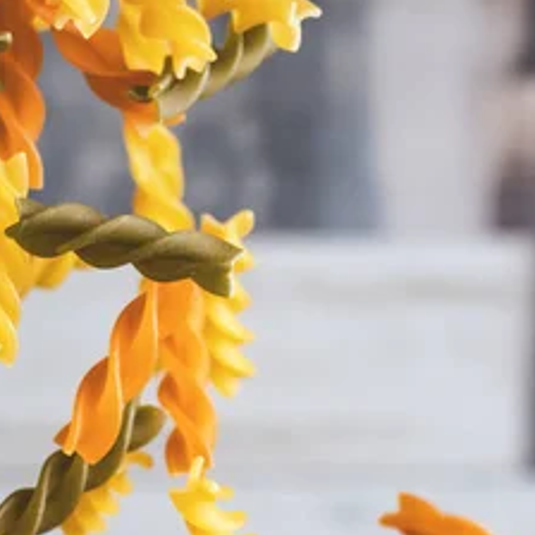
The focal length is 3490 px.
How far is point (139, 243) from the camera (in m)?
0.580
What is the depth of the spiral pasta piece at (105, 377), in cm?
59.9
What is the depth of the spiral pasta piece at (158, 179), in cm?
63.4
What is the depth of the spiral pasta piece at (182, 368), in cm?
61.4
